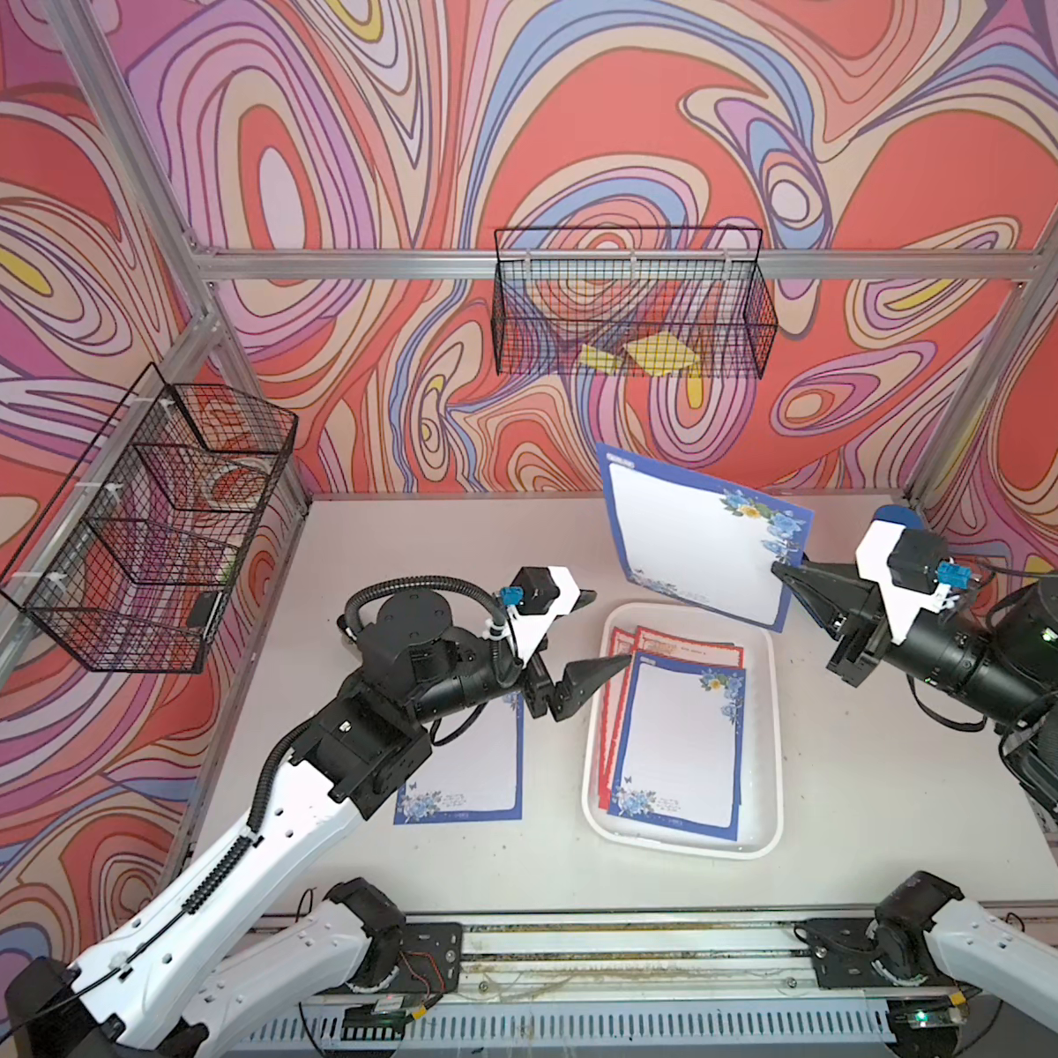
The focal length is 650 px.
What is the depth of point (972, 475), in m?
1.111
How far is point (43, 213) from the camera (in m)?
0.679
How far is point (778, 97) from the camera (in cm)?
79.1
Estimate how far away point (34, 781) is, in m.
0.663
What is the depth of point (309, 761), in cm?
48.7
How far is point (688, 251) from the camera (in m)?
0.928
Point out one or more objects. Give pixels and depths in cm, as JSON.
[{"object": "yellow sticky note", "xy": [659, 353], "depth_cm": 92.6}, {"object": "aluminium frame rail", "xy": [209, 263], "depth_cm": 89.0}]
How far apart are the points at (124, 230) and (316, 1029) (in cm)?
96.5
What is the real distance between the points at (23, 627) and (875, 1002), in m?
0.968
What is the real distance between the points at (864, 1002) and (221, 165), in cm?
127.3
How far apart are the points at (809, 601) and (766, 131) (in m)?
0.643
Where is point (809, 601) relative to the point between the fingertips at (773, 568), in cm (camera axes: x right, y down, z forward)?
2.8, 2.7, -0.6
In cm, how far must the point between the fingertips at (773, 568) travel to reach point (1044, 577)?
18.4
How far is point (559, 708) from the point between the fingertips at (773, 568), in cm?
21.8
